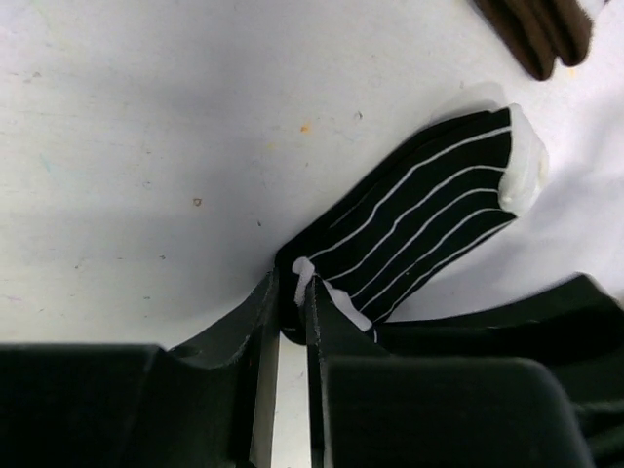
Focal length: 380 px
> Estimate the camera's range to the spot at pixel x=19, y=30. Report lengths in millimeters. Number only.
84
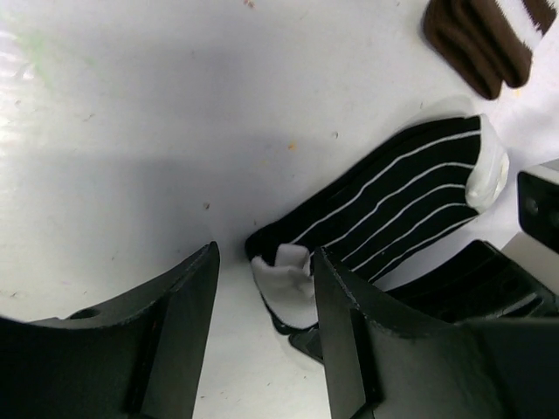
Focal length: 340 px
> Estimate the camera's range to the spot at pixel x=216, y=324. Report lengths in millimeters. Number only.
173
